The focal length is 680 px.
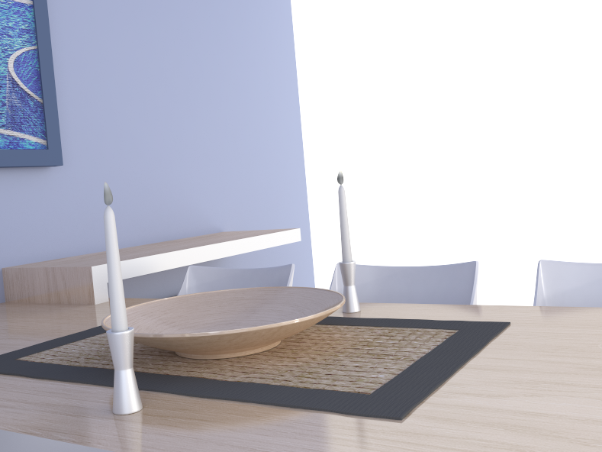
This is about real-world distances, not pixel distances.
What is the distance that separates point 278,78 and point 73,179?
169 centimetres

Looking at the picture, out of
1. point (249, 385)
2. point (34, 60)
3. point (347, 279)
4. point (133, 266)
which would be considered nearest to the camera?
point (249, 385)

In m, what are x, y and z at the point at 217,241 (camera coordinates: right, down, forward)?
(-0.34, 0.06, 2.78)

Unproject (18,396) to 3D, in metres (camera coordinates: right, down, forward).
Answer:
(-0.48, 0.29, 1.14)

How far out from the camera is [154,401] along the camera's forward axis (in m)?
1.06

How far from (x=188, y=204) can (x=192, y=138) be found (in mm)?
327

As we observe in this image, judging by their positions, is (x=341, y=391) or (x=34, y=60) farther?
(x=34, y=60)

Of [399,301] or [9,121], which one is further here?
[9,121]

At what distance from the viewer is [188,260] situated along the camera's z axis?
253cm

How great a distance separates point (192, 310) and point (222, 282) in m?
0.81

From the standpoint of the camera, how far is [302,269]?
4132mm

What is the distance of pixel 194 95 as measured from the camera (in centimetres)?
332

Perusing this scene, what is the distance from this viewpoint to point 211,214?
3.40 m

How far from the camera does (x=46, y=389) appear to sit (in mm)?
1179

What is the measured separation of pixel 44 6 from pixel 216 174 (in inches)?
48.4

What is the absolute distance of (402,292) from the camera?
2023mm

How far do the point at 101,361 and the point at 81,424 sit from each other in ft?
1.25

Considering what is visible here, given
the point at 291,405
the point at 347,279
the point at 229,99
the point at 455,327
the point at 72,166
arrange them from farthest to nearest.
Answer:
1. the point at 229,99
2. the point at 72,166
3. the point at 347,279
4. the point at 455,327
5. the point at 291,405

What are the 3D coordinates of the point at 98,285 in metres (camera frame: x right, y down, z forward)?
(-0.65, 0.19, 2.15)

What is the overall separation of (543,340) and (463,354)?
18 cm

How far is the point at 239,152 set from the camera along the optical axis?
3.62m

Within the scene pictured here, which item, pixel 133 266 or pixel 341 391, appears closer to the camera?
pixel 341 391

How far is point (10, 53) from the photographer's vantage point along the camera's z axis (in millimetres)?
2347
